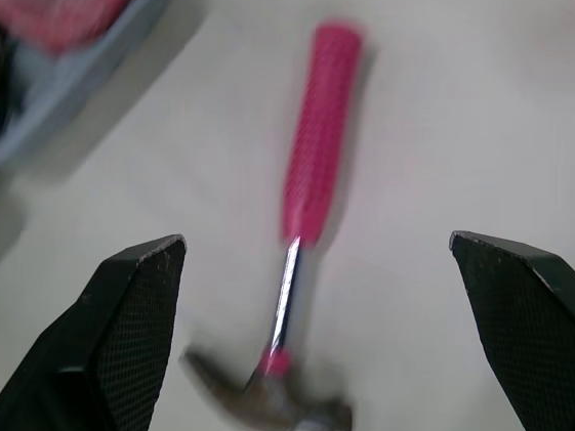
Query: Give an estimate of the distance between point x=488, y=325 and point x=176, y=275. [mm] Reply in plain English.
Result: ~72 millimetres
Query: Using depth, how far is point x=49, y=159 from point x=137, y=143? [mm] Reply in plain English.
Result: 39 millimetres
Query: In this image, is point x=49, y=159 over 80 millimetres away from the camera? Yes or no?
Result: yes
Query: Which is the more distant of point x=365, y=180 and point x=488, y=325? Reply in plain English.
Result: Farther: point x=365, y=180
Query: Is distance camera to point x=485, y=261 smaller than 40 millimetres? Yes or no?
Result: no
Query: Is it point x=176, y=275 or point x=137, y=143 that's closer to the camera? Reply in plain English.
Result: Point x=176, y=275 is the nearer one.
